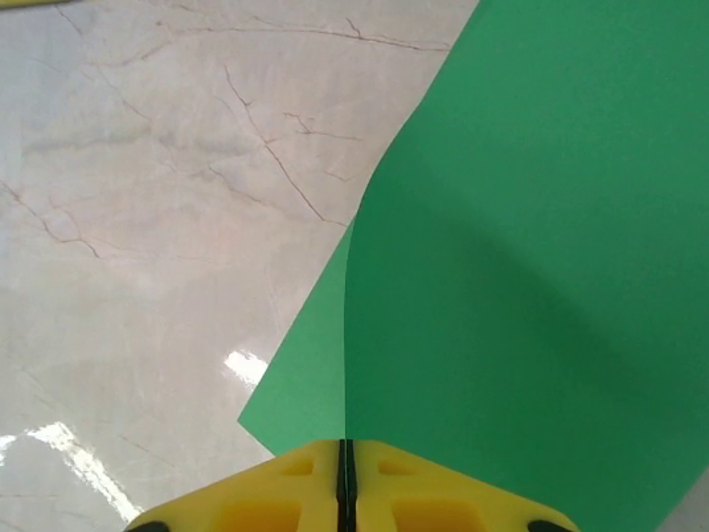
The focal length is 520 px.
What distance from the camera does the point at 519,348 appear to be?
0.122m

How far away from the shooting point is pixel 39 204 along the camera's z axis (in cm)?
19.3

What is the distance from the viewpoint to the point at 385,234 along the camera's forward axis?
0.450 feet

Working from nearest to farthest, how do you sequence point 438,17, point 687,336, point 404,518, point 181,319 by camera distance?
point 404,518 < point 687,336 < point 438,17 < point 181,319

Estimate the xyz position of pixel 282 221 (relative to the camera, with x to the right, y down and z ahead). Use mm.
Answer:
(-21, -13, 150)

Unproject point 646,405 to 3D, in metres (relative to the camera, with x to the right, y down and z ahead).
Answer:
(0.062, 0.030, 0.111)

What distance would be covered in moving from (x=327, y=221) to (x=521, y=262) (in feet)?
0.173

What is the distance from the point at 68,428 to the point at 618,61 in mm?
202

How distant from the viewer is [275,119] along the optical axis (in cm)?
15.3

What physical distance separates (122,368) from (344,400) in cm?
8.2

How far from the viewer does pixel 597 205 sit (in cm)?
11.8

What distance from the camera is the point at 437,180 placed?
5.22 inches

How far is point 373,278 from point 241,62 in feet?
0.262

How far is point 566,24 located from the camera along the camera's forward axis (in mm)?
122

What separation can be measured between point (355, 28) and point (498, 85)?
4.4cm

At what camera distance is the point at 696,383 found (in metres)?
0.108

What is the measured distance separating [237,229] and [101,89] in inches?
3.19

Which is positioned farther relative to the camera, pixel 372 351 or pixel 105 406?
pixel 105 406

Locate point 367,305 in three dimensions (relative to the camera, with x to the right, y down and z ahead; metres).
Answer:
(0.003, 0.010, 0.138)

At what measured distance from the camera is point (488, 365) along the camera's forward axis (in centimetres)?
12.5

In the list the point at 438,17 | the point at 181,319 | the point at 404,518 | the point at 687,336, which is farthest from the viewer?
the point at 181,319

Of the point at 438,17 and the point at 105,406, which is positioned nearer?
the point at 438,17

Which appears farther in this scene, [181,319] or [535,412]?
[181,319]
